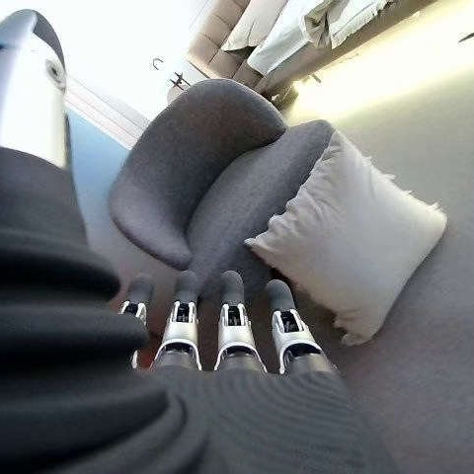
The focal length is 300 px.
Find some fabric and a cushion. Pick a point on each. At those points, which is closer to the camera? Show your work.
Fabric: at (349, 20), depth ≈ 148.9 cm
Cushion: at (353, 236), depth ≈ 76.0 cm
Depths: 76.0 < 148.9
Answer: cushion
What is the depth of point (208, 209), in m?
1.187
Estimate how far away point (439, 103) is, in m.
1.107
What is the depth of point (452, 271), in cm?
75.1
